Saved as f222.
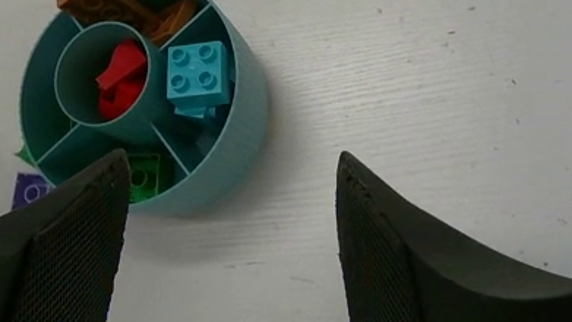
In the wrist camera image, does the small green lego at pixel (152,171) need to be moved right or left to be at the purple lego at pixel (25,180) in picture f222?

Left.

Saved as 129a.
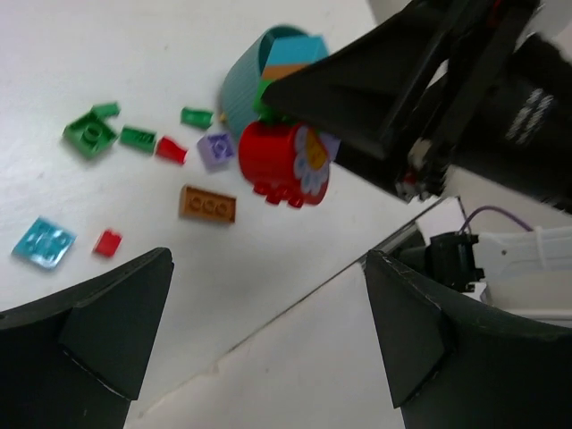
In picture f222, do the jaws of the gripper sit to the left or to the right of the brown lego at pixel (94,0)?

Right.

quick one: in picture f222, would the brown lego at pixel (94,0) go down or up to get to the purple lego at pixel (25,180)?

Down.

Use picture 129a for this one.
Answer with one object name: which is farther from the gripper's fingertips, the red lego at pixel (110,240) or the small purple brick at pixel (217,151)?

The small purple brick.

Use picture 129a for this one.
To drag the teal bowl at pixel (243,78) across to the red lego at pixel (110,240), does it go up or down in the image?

Down.

